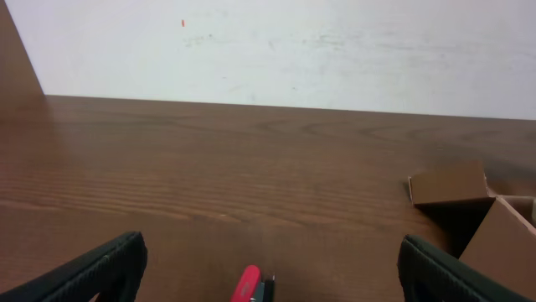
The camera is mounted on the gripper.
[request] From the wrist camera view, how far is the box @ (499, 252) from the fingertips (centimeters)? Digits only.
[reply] 22.0
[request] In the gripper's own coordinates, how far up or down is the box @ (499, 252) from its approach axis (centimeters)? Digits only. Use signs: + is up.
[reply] -9.2
